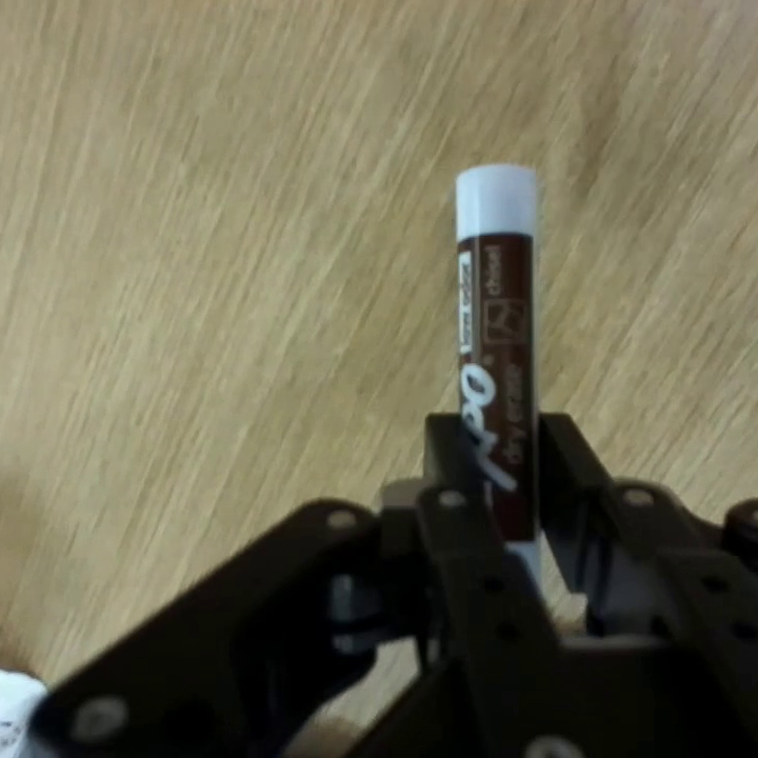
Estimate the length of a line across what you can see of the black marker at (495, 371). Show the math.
Actual size: about 1.4 cm
Edge pixels: (460, 371), (533, 371)
Size in pixels = 533 - 460 = 73 px
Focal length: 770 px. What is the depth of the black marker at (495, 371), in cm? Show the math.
Depth = focal length * actual size / size in pixels = 770 * 1.4 / 73 = 14.8 cm
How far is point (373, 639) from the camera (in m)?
0.123
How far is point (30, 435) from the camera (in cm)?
23.8
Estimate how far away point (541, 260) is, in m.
0.185
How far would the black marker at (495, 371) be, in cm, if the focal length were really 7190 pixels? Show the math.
Depth = focal length * actual size / size in pixels = 7190 * 1.4 / 73 = 137.9 cm
